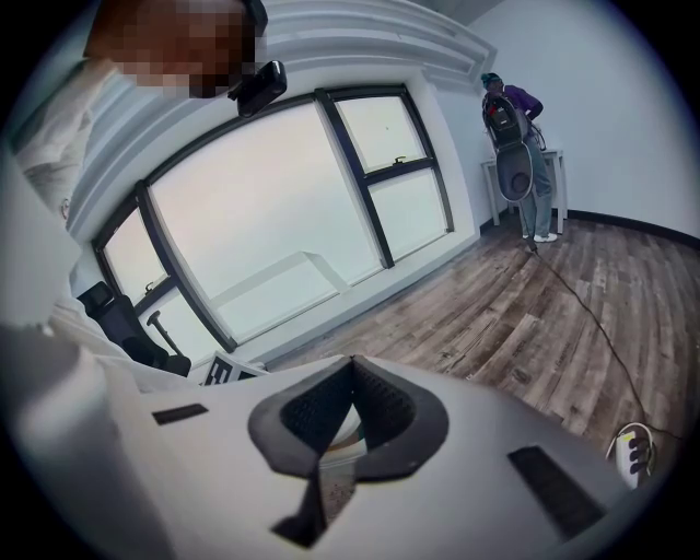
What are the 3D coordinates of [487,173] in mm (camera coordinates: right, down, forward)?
(1462, -1100, 1309)

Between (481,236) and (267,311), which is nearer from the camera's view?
(267,311)

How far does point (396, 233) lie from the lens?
5.061 feet

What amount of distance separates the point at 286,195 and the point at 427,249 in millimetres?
1388

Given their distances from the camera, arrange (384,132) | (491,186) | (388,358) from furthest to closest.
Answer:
(491,186)
(384,132)
(388,358)

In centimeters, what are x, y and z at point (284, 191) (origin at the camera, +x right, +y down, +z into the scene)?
(-52.4, -65.2, 116.0)

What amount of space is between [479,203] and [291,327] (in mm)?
2194

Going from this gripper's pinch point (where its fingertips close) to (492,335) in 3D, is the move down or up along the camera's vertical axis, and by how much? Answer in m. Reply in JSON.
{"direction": "down", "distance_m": 0.237}

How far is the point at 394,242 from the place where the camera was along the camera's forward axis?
1560 mm

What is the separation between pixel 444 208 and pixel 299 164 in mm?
1536

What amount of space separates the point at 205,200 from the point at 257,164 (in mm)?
504

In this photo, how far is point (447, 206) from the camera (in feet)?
5.196

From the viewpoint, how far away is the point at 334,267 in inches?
56.89

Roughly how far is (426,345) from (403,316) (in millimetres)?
275

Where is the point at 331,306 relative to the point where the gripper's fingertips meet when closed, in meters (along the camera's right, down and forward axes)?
(-0.155, 0.206, 1.218)

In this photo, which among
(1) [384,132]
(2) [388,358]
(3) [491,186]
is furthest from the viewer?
(3) [491,186]

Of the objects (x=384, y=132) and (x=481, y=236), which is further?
(x=481, y=236)

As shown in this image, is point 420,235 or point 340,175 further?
point 420,235

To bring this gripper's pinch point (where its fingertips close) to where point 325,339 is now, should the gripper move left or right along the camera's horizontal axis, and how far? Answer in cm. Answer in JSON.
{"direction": "left", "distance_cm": 17.9}

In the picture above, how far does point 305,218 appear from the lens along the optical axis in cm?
126.5

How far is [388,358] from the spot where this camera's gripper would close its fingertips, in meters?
0.803

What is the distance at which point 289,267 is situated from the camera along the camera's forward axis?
1324 millimetres

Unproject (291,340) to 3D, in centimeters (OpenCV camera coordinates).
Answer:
(-44.1, 48.1, 112.0)

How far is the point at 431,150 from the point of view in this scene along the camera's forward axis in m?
1.358

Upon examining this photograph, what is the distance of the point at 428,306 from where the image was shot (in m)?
0.997

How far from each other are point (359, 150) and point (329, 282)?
1.189 metres

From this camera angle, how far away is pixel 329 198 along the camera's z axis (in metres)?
1.283
